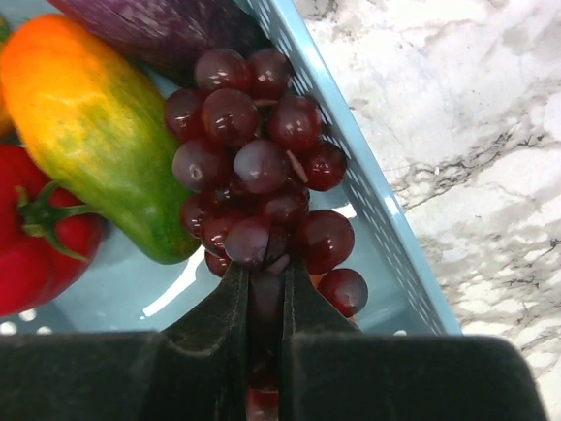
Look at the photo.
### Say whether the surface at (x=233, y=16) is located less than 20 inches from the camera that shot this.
Yes

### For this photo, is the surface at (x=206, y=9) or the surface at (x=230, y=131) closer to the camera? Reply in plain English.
It's the surface at (x=230, y=131).

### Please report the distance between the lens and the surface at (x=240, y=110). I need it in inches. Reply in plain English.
That's 5.2 inches.

